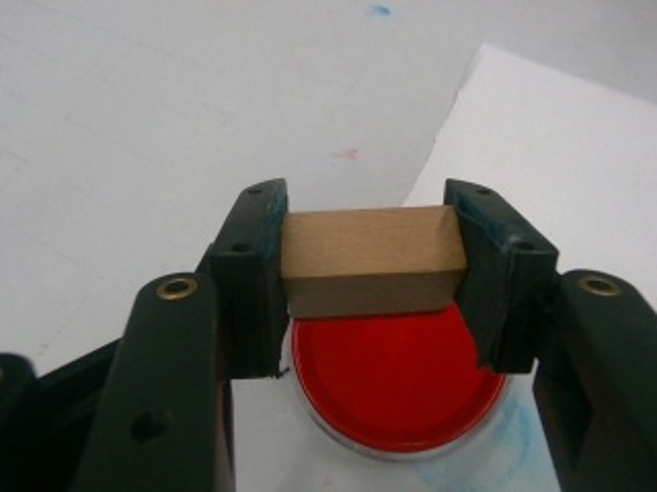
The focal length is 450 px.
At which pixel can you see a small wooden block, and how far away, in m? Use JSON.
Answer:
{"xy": [370, 259], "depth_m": 0.082}

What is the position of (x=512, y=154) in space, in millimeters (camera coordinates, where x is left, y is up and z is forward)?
(-81, 40, 194)

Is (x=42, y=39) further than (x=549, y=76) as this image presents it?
Yes

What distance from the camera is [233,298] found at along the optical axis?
0.07 m

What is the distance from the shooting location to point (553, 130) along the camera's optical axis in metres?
0.20

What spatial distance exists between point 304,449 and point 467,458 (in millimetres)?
56

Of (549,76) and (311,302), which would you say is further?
(549,76)

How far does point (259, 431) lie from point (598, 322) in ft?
0.43

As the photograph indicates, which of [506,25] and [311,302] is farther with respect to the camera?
[506,25]

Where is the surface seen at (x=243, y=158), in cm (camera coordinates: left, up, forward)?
(4.0, 4.2, 21.4)

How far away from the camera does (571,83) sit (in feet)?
0.68

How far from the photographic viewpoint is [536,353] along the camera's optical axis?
0.07 meters

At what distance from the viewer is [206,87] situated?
23.6 centimetres

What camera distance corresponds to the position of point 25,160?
232 millimetres

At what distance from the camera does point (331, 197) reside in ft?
0.65

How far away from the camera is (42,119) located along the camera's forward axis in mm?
242

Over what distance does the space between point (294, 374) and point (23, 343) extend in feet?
0.39

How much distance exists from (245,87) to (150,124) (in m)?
0.05
